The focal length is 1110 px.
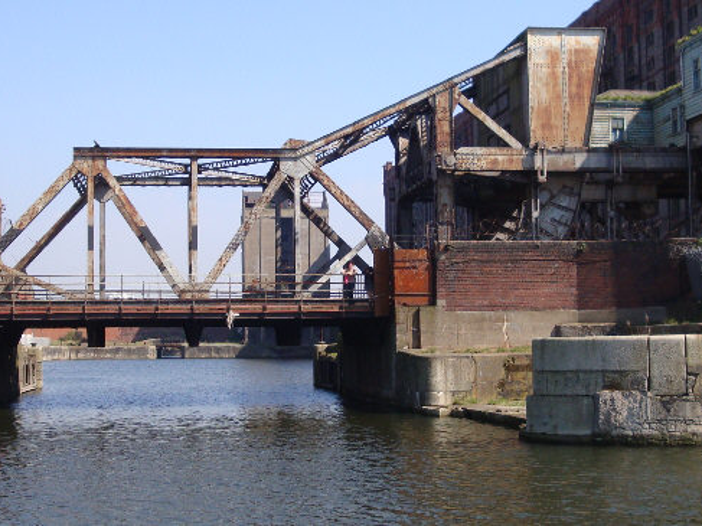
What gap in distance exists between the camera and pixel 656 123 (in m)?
54.6

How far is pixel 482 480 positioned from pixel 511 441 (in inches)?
220

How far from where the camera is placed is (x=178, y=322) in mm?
45424

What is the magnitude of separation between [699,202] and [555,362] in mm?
25201

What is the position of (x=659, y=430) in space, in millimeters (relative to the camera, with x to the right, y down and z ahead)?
(7579, 4108, 27405)

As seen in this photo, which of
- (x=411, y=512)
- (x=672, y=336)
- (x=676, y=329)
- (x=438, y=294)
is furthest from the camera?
(x=438, y=294)

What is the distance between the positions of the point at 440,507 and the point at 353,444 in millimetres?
10375

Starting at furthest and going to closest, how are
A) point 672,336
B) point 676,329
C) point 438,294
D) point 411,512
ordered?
point 438,294 → point 676,329 → point 672,336 → point 411,512

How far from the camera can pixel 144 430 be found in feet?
126

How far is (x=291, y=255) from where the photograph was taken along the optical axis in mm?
73493

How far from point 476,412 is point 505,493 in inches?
516

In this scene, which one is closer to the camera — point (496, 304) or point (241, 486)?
point (241, 486)

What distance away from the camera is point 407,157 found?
172 feet

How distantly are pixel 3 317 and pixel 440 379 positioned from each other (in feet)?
58.1

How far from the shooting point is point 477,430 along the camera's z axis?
1308 inches

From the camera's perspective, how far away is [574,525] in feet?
65.6

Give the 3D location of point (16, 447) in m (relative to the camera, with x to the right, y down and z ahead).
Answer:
(-9.77, 5.39, 32.54)

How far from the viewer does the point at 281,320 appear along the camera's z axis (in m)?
45.9

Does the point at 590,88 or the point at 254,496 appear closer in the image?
the point at 254,496

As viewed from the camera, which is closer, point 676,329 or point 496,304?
point 676,329

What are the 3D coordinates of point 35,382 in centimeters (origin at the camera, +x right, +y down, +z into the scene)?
(-1892, 717, 6678)

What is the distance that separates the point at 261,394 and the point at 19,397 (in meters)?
13.2

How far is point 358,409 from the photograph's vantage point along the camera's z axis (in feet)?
145
